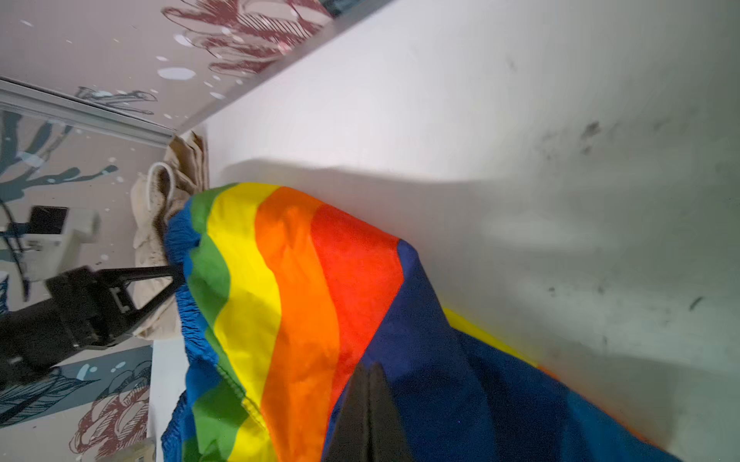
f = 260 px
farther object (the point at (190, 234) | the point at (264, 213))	The point at (190, 234)
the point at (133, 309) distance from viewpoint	27.3 cm
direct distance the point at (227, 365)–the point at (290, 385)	9.1 cm
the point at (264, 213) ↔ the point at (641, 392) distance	23.4 cm
